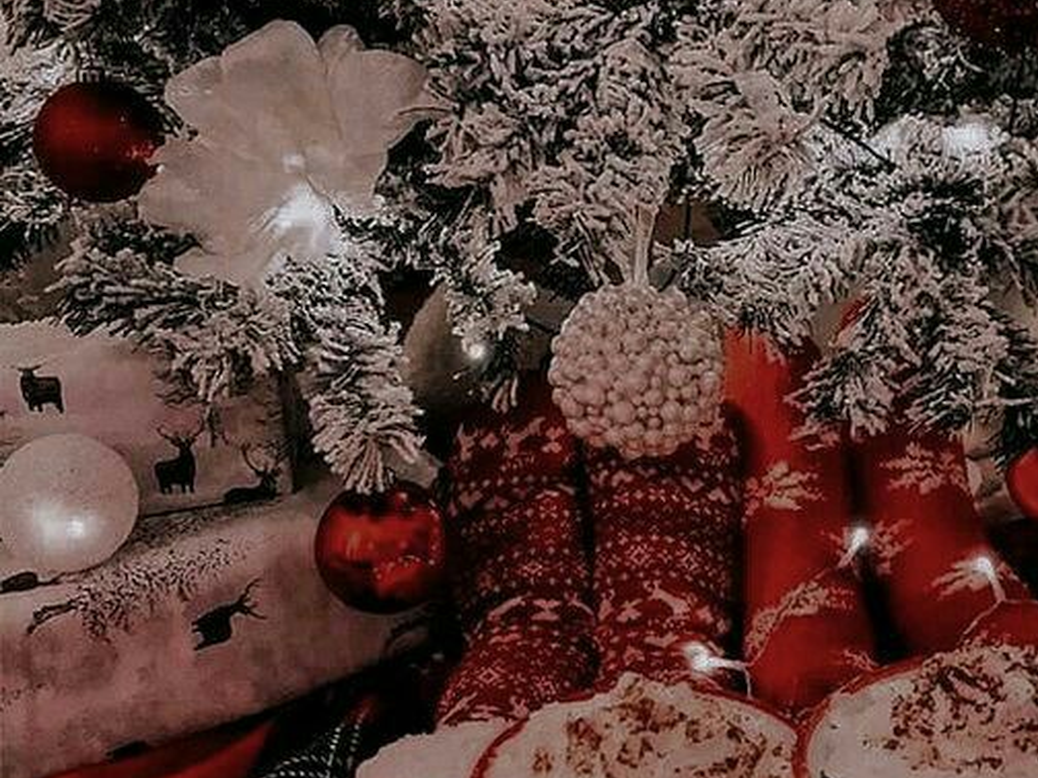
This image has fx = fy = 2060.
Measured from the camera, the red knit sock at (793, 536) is 1.03 meters away.
